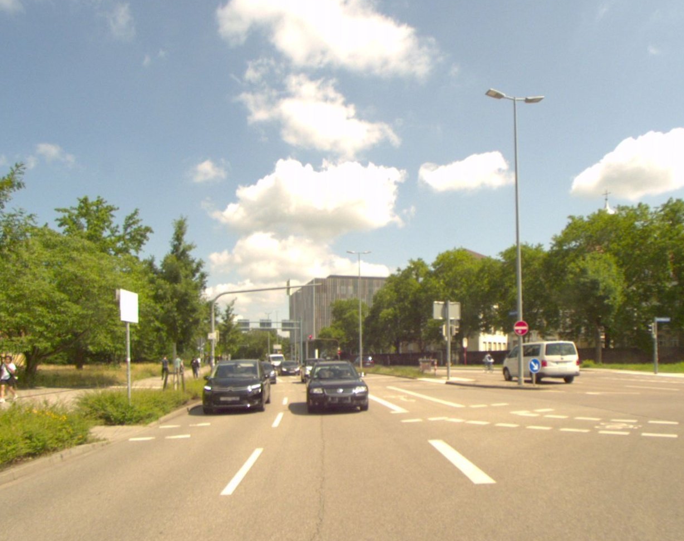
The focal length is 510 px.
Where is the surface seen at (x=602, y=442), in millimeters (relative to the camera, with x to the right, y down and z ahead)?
(4721, 3088, 8655)

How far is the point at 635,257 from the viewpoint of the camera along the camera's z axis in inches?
2205

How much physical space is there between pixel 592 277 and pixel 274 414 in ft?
122

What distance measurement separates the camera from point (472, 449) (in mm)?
8502

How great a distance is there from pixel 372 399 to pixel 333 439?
10212mm

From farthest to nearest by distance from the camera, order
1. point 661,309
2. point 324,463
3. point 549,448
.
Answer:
1. point 661,309
2. point 549,448
3. point 324,463

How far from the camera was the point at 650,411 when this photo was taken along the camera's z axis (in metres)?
12.6

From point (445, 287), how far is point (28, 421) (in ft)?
238

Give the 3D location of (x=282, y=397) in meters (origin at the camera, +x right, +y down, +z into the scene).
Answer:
(-2.58, 5.54, 21.47)

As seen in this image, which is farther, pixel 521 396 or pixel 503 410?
pixel 521 396

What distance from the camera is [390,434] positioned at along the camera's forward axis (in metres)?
10.5

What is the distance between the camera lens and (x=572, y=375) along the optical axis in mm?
21233

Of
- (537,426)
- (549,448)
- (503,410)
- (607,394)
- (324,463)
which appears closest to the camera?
(324,463)

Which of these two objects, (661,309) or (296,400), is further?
(661,309)

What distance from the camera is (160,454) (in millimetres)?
8822

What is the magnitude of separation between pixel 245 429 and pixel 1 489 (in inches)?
236

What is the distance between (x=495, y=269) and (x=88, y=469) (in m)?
65.1

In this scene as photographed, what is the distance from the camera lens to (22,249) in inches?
294

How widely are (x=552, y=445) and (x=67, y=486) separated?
789cm

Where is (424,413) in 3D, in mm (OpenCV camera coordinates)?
(2436, 4195, 14373)

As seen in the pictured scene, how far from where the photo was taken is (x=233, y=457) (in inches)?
331

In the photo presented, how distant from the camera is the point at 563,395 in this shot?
59.5ft

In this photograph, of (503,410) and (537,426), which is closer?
(537,426)
